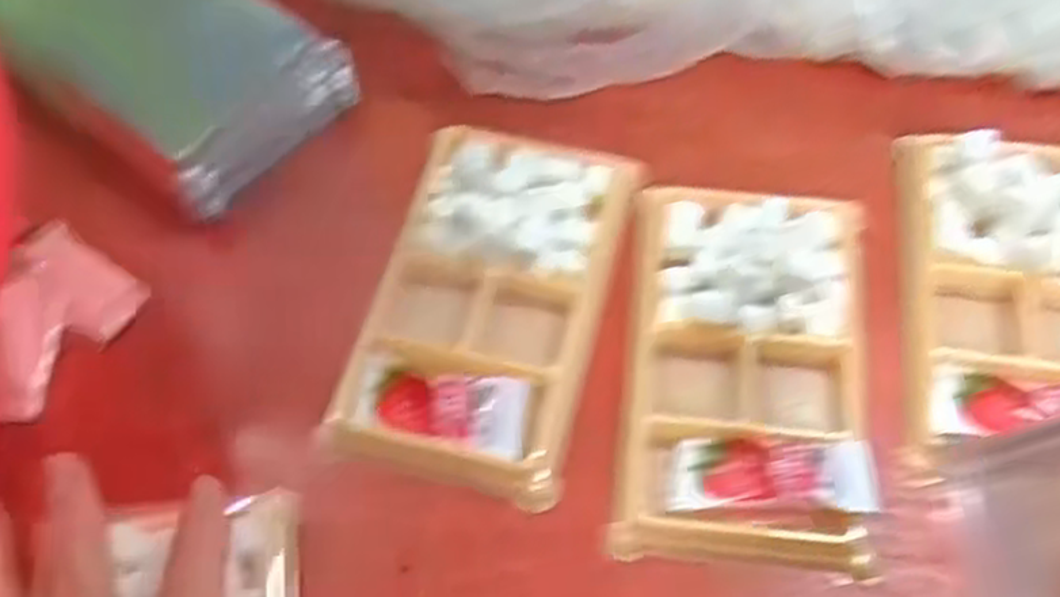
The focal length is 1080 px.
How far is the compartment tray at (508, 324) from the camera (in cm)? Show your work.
Endpoints: (525, 138), (436, 479)
Physical size ≈ 12.0 cm
Size in the image = √((525 - 436)² + (479 - 138)²) = 352 px
Depth = focal length × physical size / size in the image = 1080 × 12.0 / 352 = 36.8 cm
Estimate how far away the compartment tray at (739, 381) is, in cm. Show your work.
Endpoints: (739, 192), (739, 560)
Physical size ≈ 12.0 cm
Size in the image = 560 - 192 = 368 px
Depth = focal length × physical size / size in the image = 1080 × 12.0 / 368 = 35.2 cm
